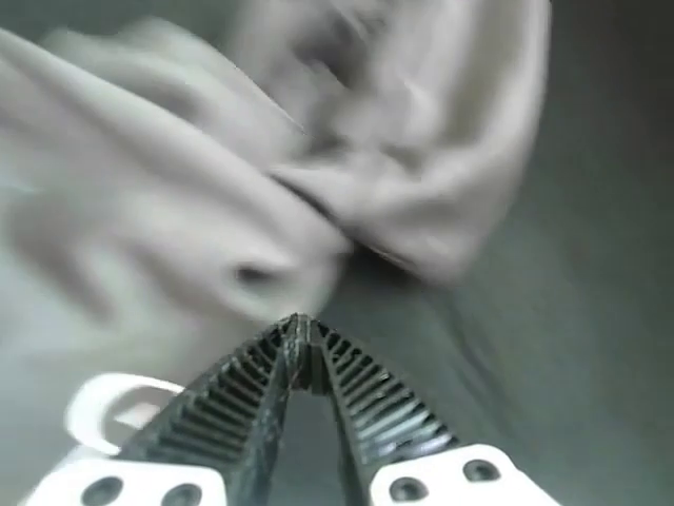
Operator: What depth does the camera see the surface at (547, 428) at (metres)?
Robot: 0.186 m, roughly.
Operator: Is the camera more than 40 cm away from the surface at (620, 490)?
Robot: No
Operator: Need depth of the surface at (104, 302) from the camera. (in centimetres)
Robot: 14.9 cm.
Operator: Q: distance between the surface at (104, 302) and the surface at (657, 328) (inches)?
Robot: It's about 8.4 in.
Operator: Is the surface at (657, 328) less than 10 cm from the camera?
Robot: No
